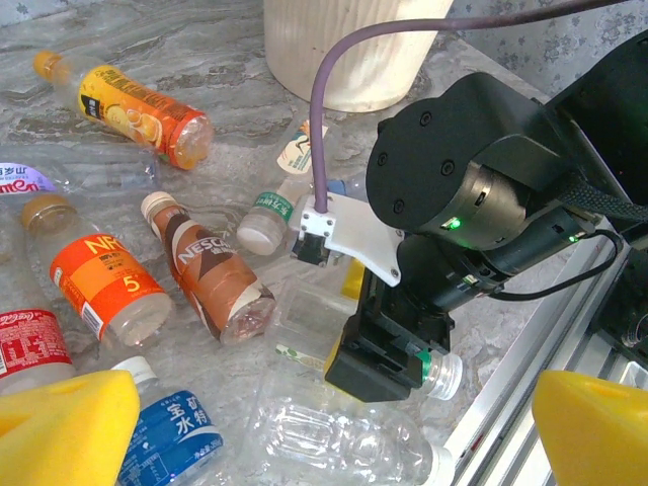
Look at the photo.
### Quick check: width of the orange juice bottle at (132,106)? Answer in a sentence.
It measures about 55 mm.

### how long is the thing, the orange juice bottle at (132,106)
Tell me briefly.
About 212 mm.

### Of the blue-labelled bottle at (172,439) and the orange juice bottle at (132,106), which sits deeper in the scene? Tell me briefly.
Probably the orange juice bottle.

